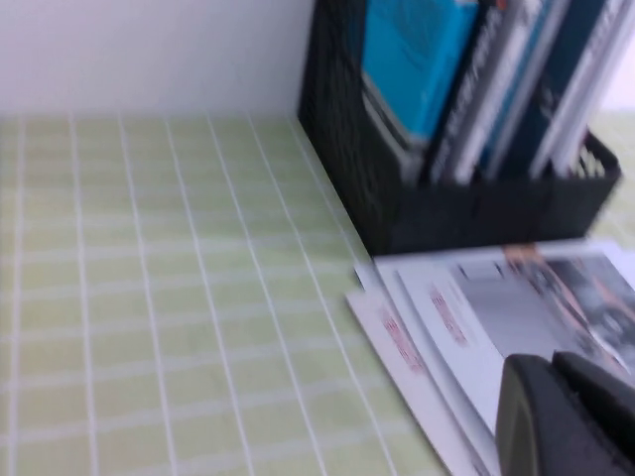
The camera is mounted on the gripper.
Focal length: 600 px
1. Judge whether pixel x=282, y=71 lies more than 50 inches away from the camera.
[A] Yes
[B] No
B
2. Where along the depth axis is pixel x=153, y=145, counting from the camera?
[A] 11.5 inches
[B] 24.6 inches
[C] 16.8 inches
B
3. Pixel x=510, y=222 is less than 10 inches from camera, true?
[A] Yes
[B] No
B
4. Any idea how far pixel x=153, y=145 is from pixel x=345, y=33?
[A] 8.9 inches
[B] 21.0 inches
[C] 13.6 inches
A
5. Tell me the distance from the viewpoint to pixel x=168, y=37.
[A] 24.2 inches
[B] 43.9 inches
A
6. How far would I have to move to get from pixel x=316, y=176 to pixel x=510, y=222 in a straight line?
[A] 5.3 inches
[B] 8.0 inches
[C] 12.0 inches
B
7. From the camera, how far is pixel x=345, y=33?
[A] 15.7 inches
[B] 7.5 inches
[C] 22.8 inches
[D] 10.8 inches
C
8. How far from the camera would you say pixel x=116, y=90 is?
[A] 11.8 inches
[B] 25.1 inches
B
